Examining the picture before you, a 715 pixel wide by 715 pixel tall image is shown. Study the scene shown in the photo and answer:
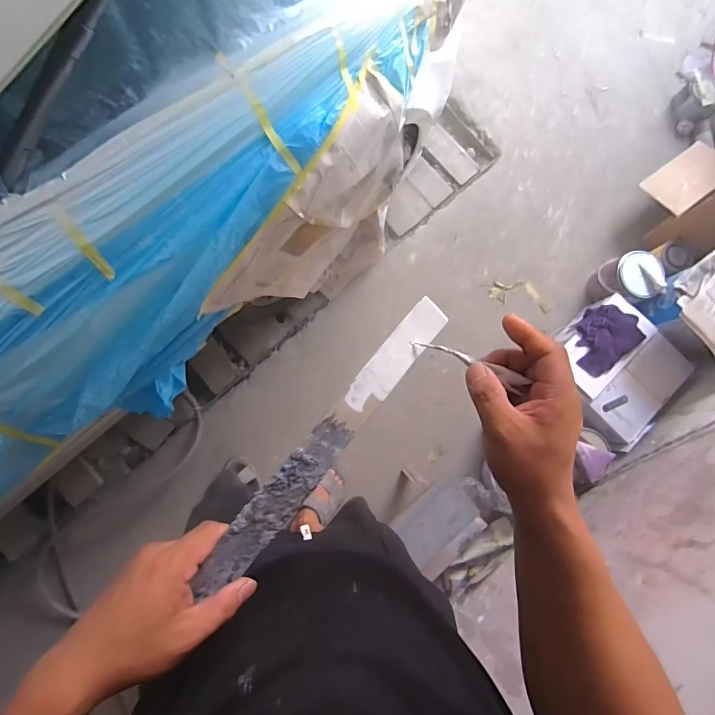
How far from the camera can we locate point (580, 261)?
1535 mm

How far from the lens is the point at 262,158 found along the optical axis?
0.629 metres

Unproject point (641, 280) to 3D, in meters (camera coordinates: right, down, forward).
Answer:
(0.942, -0.251, 1.377)

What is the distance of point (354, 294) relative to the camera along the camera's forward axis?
1390 mm

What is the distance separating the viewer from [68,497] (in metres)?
1.186

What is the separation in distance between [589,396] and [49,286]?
4.502ft

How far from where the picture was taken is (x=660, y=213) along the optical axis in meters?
1.539

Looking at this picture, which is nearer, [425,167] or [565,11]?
[425,167]

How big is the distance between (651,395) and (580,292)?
0.424 metres

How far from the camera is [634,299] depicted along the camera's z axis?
137.9cm

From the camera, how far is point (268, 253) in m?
0.794

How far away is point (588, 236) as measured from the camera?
155.7cm

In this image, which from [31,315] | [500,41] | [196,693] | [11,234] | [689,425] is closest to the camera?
[196,693]

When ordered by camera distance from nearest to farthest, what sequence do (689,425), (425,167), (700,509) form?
1. (700,509)
2. (689,425)
3. (425,167)

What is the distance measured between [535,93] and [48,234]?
180.5 centimetres

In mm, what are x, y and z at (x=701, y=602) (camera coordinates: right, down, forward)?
(636, 455, 745)

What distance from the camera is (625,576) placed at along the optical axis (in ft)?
2.954

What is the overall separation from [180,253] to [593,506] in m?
1.272

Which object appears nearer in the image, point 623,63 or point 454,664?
point 454,664

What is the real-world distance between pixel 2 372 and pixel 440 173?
4.671 feet

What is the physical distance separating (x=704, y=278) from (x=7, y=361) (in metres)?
1.591

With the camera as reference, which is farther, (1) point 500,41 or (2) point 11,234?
(1) point 500,41

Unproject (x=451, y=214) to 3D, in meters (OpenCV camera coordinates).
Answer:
(0.338, -0.514, 1.498)
